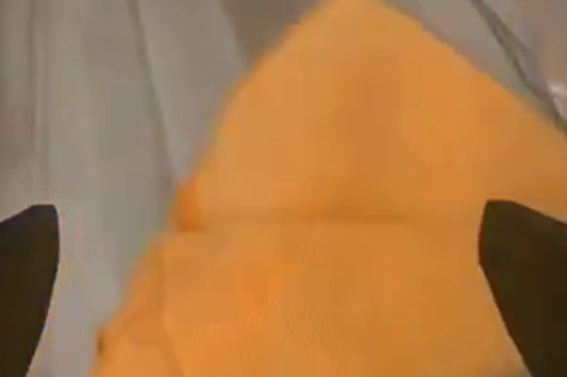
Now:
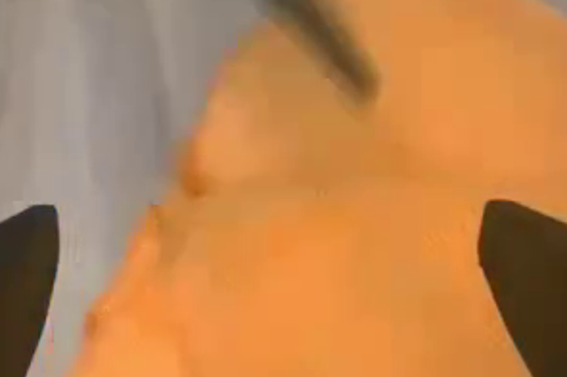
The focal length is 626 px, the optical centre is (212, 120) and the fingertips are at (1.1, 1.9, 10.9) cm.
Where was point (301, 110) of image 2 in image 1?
[274, 154]
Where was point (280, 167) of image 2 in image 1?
[259, 209]
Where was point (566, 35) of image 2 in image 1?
[494, 97]
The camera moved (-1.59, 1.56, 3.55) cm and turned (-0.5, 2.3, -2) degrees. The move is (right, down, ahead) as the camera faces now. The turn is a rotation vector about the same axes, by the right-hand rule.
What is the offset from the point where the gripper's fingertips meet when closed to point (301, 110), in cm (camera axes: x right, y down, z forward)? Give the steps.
In image 1: (274, 154)
Lens distortion: small
Without the rotation = (274, 154) rotated by (0.5, -2.3, 2) degrees = (248, 150)
Shift in x = 248 - 301 = -53 px
Pixels from centre = 248 - 212 = 36 px
Depth = (focal length · move right - pixels from centre · move ahead) / shift = (626 · (-1.59) - 36 · 3.55) / (-53) = (-995.34 - 127.8) / (-53) = -1123.14 / (-53) = 21.2 cm
Right of the camera = (x - centre x) · depth / focal length = (301 - 212) · 21.2 / 626 = 3.0 cm
Down from the camera = (y - centre y) · depth / focal length = (110 - 120) · 21.2 / 626 = -0.3 cm
Offset = (right, down, depth) - fingertips = (3.0, -0.3, 21.2) - (1.1, 1.9, 10.9) = (1.9, -2.2, 10.3) cm
If I closed now, would that point be between the fingertips? no
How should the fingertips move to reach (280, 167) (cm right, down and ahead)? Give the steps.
In image 1: (259, 209)
Lens distortion: small
Without the rotation = (259, 209) rotated by (0.5, -2.3, 2) degrees = (231, 204)
Shift in x = 231 - 280 = -49 px
Pixels from centre = 231 - 212 = 19 px
Depth = (focal length · move right - pixels from centre · move ahead) / shift = (626 · (-1.59) - 19 · 3.55) / (-49) = (-995.34 - 67.45) / (-49) = -1062.79 / (-49) = 21.7 cm
Right of the camera = (x - centre x) · depth / focal length = (280 - 212) · 21.7 / 626 = 2.4 cm
Down from the camera = (y - centre y) · depth / focal length = (167 - 120) · 21.7 / 626 = 1.6 cm
Offset = (right, down, depth) - fingertips = (2.4, 1.6, 21.7) - (1.1, 1.9, 10.9) = (1.3, -0.3, 10.8) cm
If I closed now, would that point be between the fingertips? no
